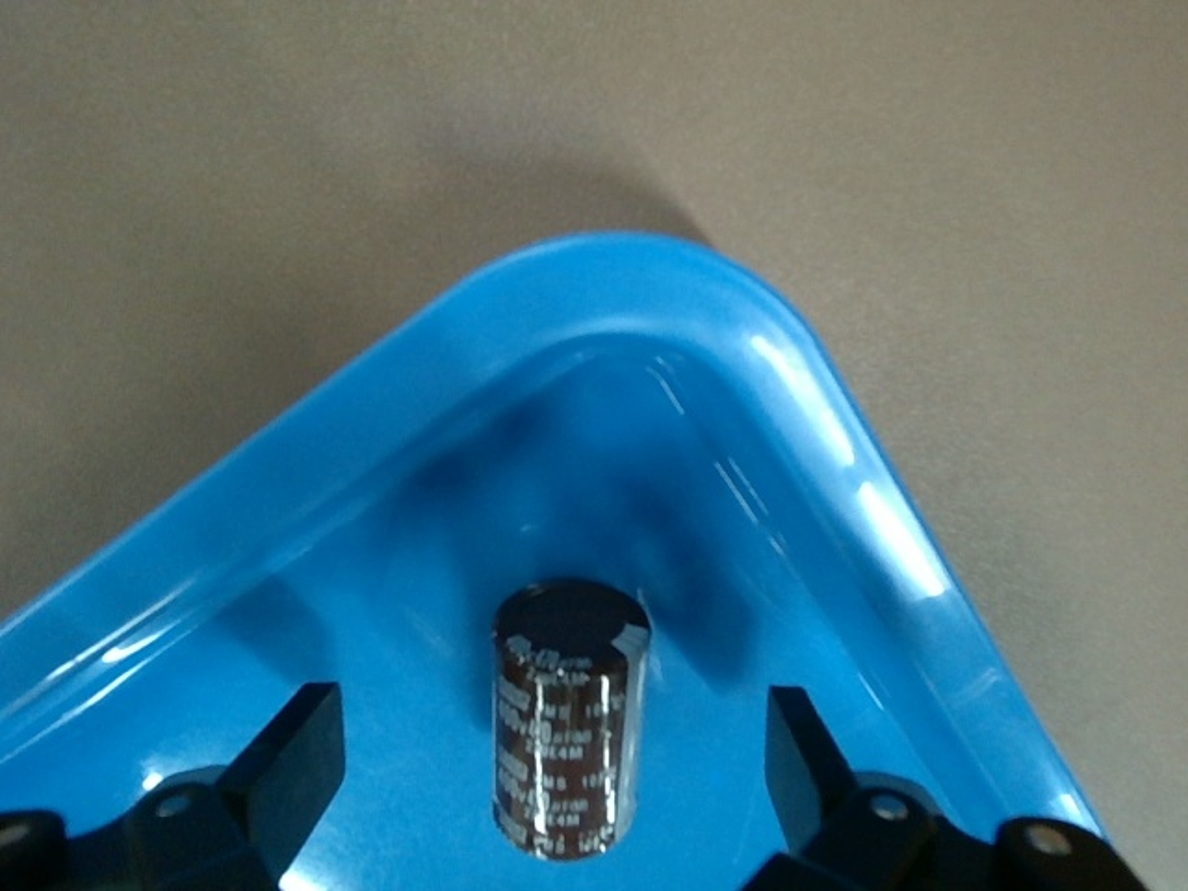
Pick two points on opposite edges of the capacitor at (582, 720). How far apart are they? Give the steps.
True size ≈ 2.7 cm
Opposite edges: (494, 718), (640, 722)
Size in the image = √((640 - 494)² + (722 - 718)²) = 146 px
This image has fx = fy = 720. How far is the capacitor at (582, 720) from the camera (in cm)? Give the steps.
Distance from the camera = focal length × true size / size in the image = 720 × 2.7 / 146 = 13.3 cm
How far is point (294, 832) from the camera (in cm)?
12.8
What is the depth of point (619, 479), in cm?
14.0
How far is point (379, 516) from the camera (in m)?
0.141
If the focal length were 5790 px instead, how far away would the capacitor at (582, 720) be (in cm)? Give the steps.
Distance from the camera = focal length × true size / size in the image = 5790 × 2.7 / 146 = 107.1 cm
